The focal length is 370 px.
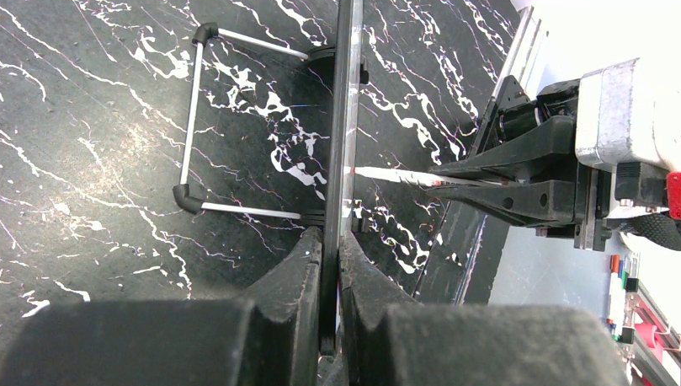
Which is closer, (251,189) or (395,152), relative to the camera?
(251,189)

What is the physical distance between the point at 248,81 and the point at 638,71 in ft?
0.887

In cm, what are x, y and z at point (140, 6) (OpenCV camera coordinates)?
(-15.5, -14.5, 27.6)

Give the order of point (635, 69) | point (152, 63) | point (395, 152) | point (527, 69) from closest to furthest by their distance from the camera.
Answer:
point (635, 69)
point (152, 63)
point (395, 152)
point (527, 69)

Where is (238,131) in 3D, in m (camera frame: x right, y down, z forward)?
(-0.087, -0.053, 0.308)

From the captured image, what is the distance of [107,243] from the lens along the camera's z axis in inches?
9.50

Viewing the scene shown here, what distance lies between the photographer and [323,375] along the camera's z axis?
0.319 m

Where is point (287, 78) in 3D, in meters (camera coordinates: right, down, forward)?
(-0.050, -0.108, 0.344)

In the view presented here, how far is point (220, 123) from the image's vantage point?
300mm

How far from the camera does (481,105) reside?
20.89 inches

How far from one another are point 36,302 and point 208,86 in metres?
0.191

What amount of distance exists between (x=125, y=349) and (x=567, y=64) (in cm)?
87.6

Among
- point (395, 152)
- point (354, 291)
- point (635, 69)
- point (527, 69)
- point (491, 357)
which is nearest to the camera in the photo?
point (491, 357)

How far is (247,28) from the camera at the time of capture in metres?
0.327

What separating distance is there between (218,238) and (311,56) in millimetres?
195

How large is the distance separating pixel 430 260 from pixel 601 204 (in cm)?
24.1

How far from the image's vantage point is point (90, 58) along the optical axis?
25.1cm

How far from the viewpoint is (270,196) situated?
0.316 metres

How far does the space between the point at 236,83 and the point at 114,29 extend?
3.75 inches

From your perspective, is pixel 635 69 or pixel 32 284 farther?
pixel 32 284

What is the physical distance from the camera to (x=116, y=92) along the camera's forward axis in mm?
258

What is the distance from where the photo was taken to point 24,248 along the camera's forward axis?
216 mm
